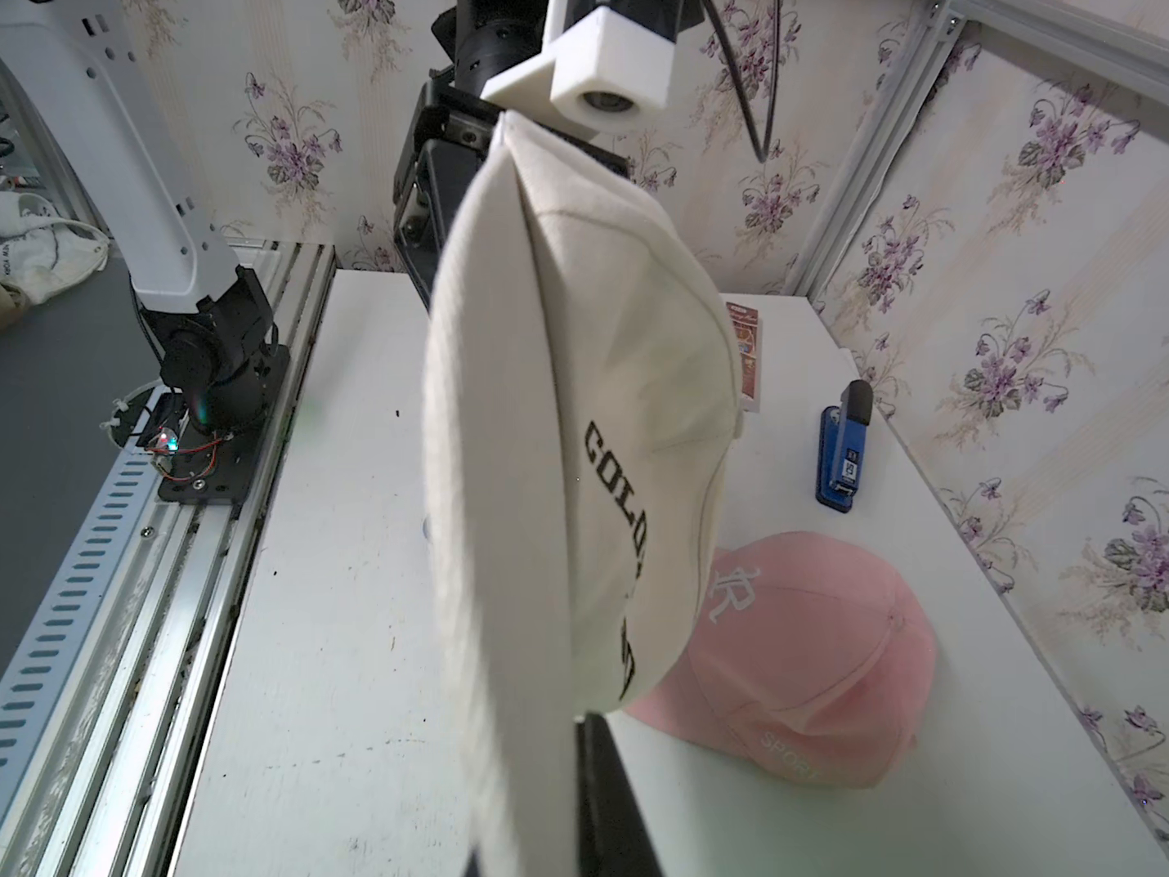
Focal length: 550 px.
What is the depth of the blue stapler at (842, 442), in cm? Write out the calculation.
Physical span ≈ 14.6 cm
Endpoints: (834, 508), (850, 382)
Span in the image = sqrt((850 - 834)^2 + (508 - 382)^2) = 127 px
Depth = focal length * physical span / span in the image = 550 * 14.6 / 127 = 63.2 cm
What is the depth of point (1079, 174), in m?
0.54
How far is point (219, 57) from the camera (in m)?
0.61
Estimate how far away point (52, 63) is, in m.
0.32
